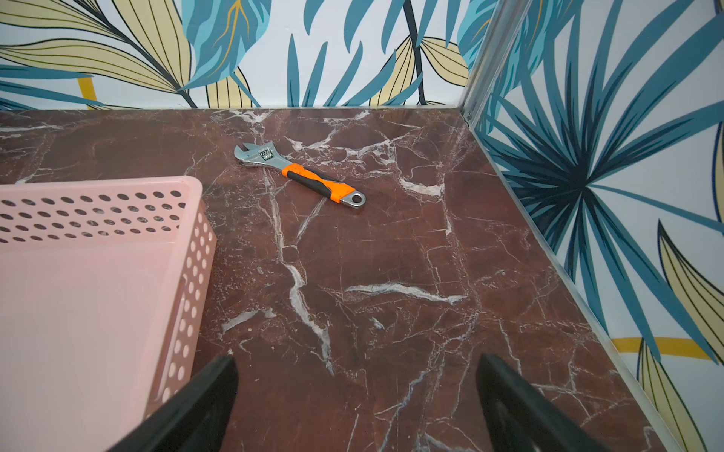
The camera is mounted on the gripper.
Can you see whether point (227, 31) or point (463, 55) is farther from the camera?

point (463, 55)

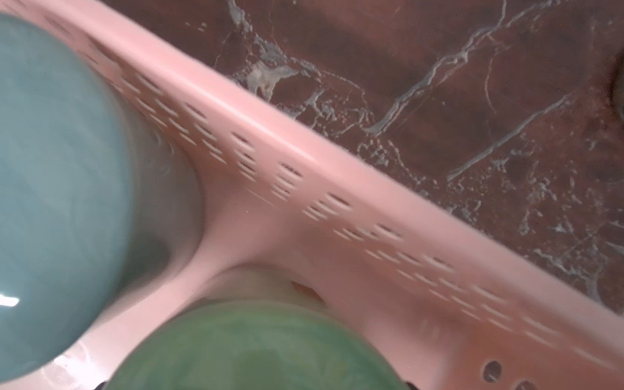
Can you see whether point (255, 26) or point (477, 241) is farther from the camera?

point (255, 26)

